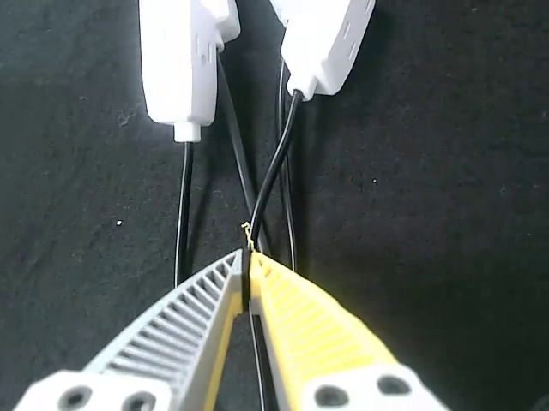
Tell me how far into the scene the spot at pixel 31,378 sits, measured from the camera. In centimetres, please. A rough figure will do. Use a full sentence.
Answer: From where the picture was taken, the spot at pixel 31,378 is about 17 cm away.
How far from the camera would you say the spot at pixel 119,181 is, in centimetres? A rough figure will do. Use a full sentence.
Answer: The spot at pixel 119,181 lies at roughly 18 cm from the camera.
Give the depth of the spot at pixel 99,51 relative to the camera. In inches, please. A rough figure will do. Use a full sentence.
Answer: The spot at pixel 99,51 is at a depth of 8 in.
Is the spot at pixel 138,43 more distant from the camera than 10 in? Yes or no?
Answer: no
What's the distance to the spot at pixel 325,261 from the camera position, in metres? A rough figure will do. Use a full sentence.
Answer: Measured from the camera, the spot at pixel 325,261 is 0.15 m away.
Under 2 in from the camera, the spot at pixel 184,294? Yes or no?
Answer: no
